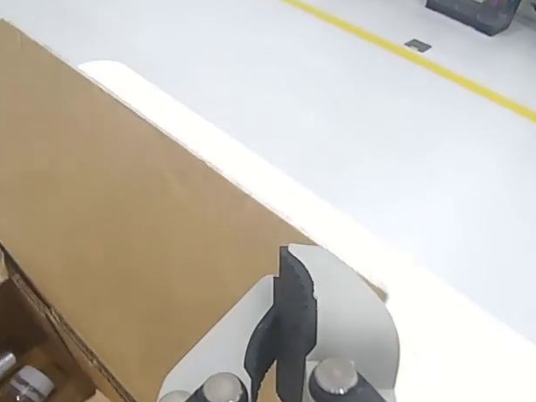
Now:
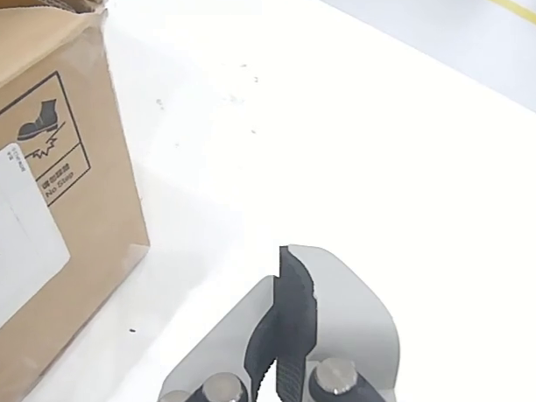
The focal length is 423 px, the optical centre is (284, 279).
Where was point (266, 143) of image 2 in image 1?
out of view
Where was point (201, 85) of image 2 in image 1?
hidden
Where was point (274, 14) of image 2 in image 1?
[359, 267]
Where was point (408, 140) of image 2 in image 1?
out of view
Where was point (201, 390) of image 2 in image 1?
on the gripper
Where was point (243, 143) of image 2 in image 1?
out of view
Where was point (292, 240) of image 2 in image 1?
out of view
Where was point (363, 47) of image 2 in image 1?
[438, 309]
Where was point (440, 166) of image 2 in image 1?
out of view
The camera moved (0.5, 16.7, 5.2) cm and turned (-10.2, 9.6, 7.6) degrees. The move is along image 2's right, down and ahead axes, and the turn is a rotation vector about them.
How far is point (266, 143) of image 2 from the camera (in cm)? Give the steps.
In image 1: out of view, so can't triangulate
Estimated depth ~ 34.5 cm
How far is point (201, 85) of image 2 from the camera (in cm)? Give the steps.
In image 1: hidden, so can't triangulate
Estimated depth ~ 36.6 cm
